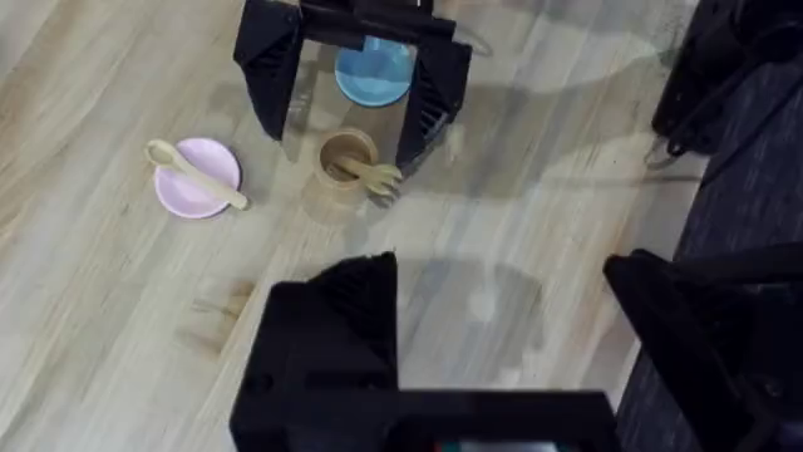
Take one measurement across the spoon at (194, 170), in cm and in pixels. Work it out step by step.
Real size ≈ 11.0 cm
Edge pixels: (147, 146), (246, 198)
Apparent size = √((246 − 147)² + (198 − 146)²) = 112 px
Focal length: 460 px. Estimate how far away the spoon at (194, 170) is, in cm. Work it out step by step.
Distance from the camera = focal length × real size ÷ apparent size = 460 × 11.0 ÷ 112 = 45.2 cm
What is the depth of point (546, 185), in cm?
46.2
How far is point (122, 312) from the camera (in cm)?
42.2
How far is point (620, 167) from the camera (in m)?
0.469
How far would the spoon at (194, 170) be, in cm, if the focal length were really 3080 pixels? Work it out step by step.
Distance from the camera = focal length × real size ÷ apparent size = 3080 × 11.0 ÷ 112 = 302.5 cm
